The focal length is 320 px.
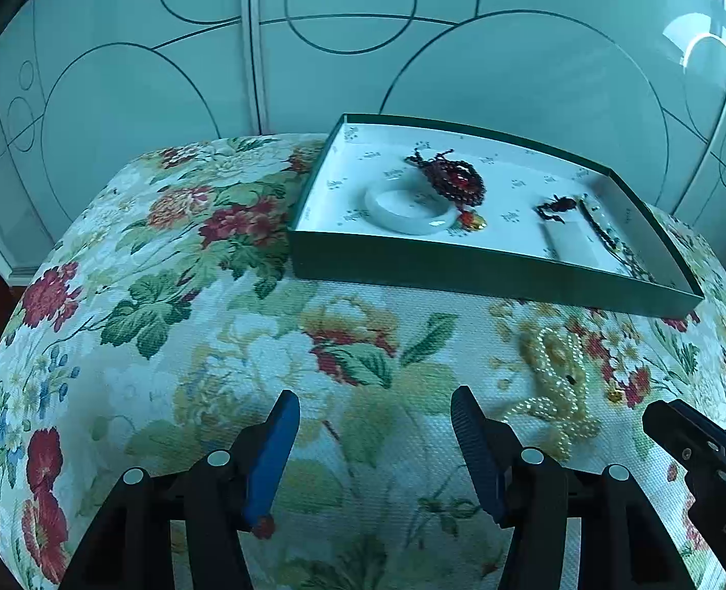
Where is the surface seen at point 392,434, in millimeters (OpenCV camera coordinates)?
(13, 61, 128)

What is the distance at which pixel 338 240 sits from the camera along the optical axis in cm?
15.8

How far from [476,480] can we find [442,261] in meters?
0.111

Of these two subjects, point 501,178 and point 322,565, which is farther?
point 501,178

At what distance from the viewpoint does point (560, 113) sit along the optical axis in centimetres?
30.7

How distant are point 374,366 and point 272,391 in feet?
0.166

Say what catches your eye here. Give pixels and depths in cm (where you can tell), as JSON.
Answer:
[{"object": "dark red bead bracelet", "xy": [451, 176]}, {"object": "pale jade bangle", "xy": [402, 211]}, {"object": "dark green shallow box", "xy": [474, 274], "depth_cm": 16.7}, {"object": "dark cord", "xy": [556, 206]}, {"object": "cream pearl necklace", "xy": [557, 384]}, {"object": "floral cushion", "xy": [218, 307], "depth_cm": 17.1}]

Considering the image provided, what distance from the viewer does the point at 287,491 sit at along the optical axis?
10.9 cm

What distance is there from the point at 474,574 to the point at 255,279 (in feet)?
0.638

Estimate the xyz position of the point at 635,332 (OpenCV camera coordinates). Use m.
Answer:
(0.201, 0.024, 0.165)

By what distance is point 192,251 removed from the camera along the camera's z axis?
0.667 ft

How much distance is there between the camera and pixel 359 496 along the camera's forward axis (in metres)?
0.109

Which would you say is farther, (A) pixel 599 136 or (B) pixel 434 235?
(A) pixel 599 136

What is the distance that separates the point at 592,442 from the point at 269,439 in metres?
0.156

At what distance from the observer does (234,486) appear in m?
0.065

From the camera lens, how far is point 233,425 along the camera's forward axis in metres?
0.127

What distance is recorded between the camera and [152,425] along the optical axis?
12.2 centimetres

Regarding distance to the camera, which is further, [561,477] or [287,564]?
[287,564]
